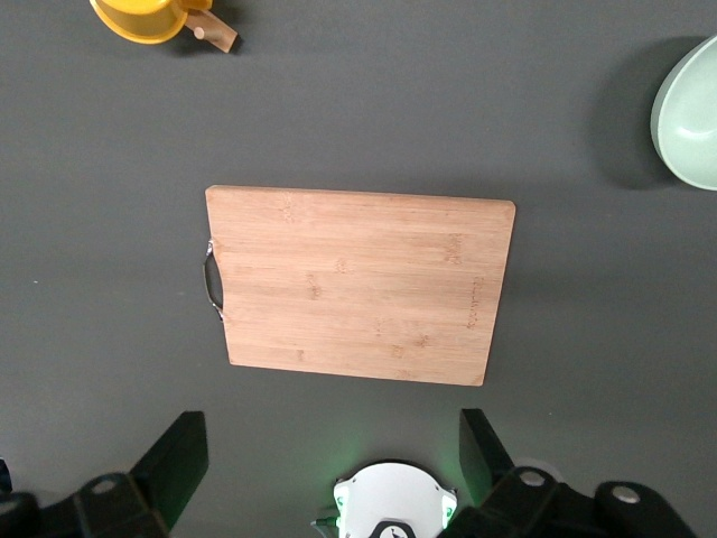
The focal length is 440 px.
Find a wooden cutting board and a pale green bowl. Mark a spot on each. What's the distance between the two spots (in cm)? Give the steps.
Wooden cutting board: pixel (366, 285), depth ≈ 49.9 cm
Pale green bowl: pixel (683, 123), depth ≈ 39.4 cm
Difference in the image plane ≈ 32.6 cm
Depth difference = 49.9 − 39.4 = 10.5 cm
Straight-line distance = √(difference in the image plane² + depth difference²) = √(32.6² + 10.5²) = 34.2 cm
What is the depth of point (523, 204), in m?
0.45
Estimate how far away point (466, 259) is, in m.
0.47
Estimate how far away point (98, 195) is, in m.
0.50
